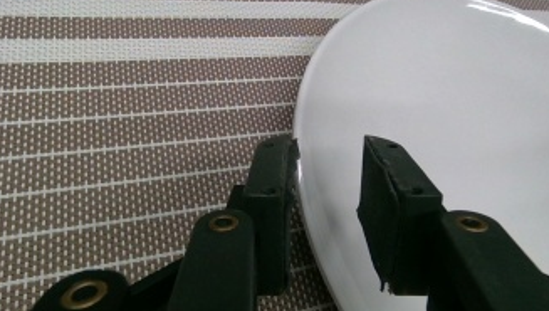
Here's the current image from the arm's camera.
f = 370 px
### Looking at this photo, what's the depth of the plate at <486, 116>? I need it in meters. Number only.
0.167

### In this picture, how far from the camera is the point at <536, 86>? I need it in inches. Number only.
7.2

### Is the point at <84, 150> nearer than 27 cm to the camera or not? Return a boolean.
True

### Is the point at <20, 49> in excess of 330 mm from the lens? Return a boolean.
False

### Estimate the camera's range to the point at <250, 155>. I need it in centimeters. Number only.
13.6

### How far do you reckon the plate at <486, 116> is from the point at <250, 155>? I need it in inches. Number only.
4.5

